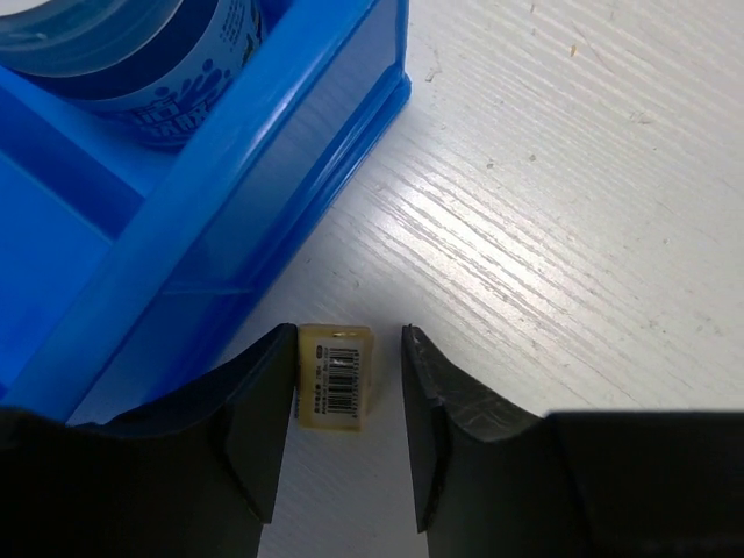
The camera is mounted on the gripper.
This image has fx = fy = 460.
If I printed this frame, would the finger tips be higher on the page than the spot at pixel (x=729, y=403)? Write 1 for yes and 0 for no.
1.
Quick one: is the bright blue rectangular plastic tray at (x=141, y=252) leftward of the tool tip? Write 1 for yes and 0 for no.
1
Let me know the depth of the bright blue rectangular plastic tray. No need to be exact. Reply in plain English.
Roughly 7 cm.
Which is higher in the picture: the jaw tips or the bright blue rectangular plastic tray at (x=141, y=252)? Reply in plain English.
The bright blue rectangular plastic tray at (x=141, y=252) is higher in the picture.
